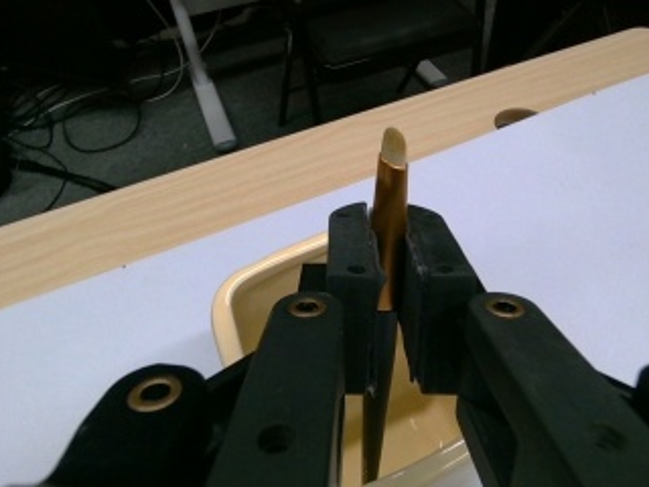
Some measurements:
Measure how far the spot at (376, 244) and the small cream cup located at (248, 297) are from each other. Give it in millimetres. No need to be exact. Number only.
72
Measure how far the spot at (617, 443) and the spot at (69, 112) are from each other. Give it in millimetres. No need to be exact. Number only.
1852
Measure how far the spot at (222, 102) and the thin brown stick located at (390, 187) are from each other. Give it in millimetres. No need to be exact. Number only.
1598
